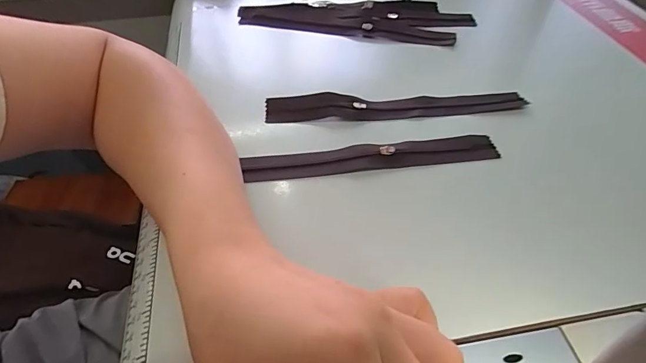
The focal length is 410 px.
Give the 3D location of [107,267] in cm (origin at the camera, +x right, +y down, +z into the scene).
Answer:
(-28.0, 11.2, 53.0)

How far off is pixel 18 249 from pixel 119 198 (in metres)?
0.157

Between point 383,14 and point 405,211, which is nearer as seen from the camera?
point 405,211

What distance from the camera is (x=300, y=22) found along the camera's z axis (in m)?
0.445

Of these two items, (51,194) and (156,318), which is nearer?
(156,318)

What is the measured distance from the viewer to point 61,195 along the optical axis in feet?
2.234

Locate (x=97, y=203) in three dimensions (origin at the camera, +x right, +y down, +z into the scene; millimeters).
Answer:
(-372, 36, 672)

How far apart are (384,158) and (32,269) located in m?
0.498

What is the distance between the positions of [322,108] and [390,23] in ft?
0.532

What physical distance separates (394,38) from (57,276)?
0.497m

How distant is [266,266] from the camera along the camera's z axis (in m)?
0.181

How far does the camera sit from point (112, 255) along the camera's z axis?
54.7 centimetres

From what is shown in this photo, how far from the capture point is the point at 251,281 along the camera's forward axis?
0.555 feet

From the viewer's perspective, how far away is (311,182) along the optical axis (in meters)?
0.296

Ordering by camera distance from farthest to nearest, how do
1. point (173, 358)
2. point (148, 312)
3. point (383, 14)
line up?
1. point (383, 14)
2. point (148, 312)
3. point (173, 358)

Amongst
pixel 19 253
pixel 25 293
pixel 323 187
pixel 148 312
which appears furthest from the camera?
pixel 19 253

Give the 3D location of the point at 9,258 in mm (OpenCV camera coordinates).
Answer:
(-423, 104, 551)

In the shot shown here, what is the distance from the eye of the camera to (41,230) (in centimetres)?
58.8

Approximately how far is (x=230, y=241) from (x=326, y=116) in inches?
6.76

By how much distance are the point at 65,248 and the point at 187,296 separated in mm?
477

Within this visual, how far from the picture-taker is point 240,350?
151mm

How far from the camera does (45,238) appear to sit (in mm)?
575
